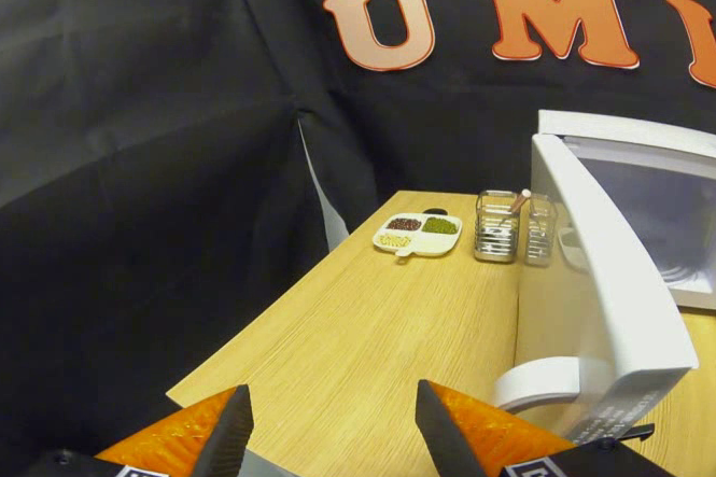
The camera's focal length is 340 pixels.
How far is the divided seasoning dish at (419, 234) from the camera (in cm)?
64.0
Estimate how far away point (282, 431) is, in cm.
30.5
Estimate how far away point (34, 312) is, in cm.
49.9
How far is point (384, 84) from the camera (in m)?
0.82
